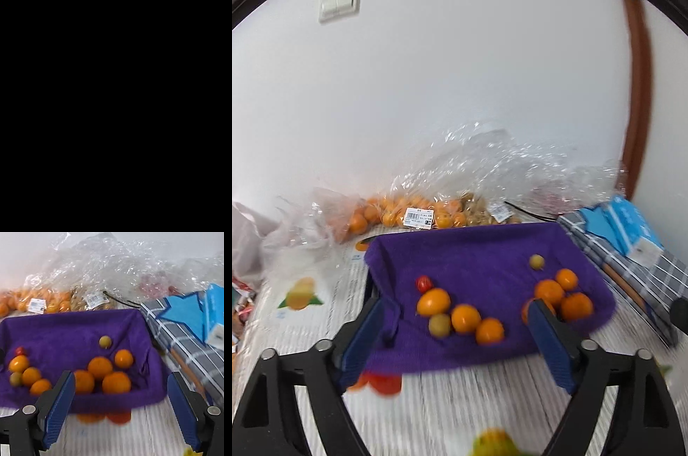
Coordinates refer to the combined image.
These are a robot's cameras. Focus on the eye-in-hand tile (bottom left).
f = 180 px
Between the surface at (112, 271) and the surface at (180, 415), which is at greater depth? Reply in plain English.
Probably the surface at (112, 271).
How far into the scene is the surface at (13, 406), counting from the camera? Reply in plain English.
About 258mm.
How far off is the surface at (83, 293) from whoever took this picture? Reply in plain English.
Depth: 435mm.
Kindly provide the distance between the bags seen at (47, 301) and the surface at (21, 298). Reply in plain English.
Estimated: 100mm.
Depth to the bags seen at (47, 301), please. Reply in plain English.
It's about 435mm away.
